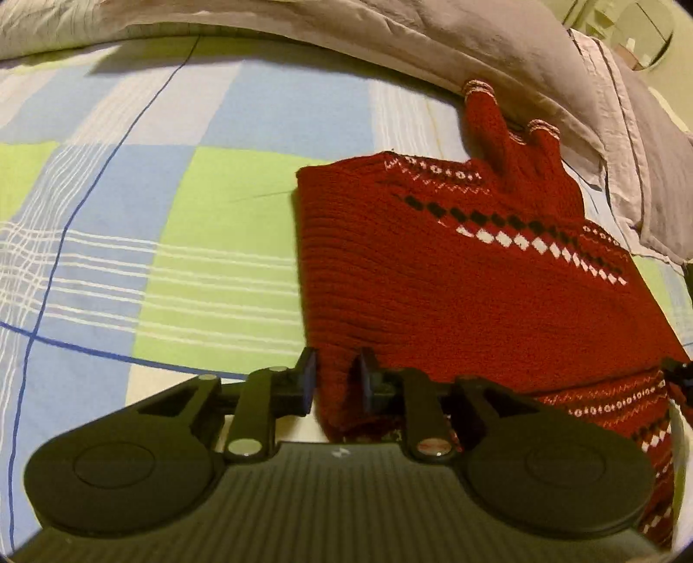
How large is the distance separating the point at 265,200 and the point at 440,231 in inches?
4.85

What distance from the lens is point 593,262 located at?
0.279 m

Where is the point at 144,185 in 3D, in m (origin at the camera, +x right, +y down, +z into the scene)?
(-0.134, -0.065, 0.189)

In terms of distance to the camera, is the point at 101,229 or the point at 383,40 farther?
the point at 383,40

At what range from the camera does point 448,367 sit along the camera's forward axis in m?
0.171

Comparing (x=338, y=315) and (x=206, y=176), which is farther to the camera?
(x=206, y=176)

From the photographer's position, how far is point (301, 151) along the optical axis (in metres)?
0.238

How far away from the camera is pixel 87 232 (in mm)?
161

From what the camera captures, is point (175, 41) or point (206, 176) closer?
point (206, 176)

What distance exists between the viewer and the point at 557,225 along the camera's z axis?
0.265 meters

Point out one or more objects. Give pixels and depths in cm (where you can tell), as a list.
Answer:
- checked bed sheet [173, 217]: 18.4 cm
- red knit sweater [477, 282]: 20.9 cm
- pale pillowcase [624, 143]

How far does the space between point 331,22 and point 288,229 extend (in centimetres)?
24.7

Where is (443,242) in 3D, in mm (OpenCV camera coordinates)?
(73, -25, 216)

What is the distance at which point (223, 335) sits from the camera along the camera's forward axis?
0.159 m

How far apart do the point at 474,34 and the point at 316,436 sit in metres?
0.419

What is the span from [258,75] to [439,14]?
216 millimetres

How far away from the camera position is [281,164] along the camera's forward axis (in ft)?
0.745

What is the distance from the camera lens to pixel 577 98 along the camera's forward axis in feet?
1.018
